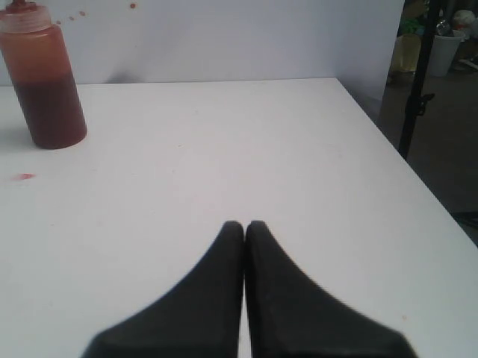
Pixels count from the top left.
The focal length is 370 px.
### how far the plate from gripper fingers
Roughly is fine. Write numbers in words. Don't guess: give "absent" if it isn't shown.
absent

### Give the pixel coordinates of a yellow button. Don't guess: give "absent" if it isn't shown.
absent

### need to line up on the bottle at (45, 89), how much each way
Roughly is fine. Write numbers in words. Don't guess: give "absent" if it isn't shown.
Left by twenty-four centimetres, up by zero centimetres.

